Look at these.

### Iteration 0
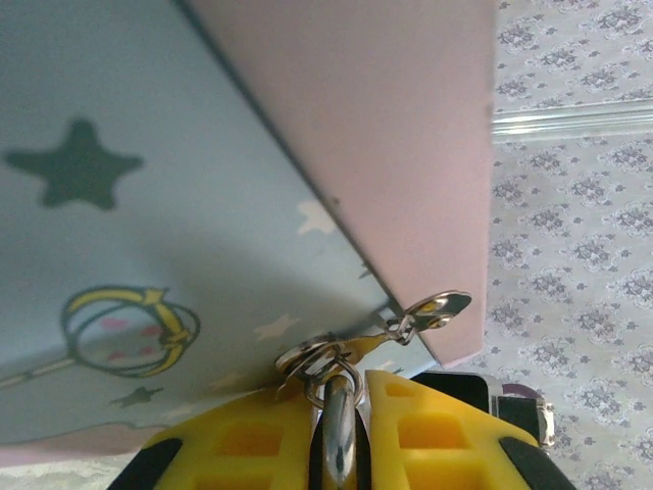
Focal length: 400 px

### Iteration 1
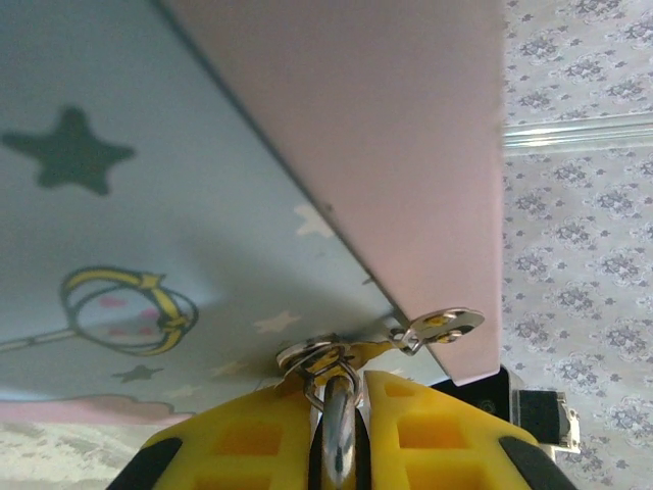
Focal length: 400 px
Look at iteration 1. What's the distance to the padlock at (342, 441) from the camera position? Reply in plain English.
Maybe 5.9 cm.
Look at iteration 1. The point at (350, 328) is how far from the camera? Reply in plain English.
That's 6.9 cm.
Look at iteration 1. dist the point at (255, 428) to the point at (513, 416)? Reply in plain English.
That's roughly 15.9 cm.
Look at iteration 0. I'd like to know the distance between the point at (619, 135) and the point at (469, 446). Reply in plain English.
approx 83.4 cm
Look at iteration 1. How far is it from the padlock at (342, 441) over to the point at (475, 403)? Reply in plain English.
I'd say 16.5 cm.
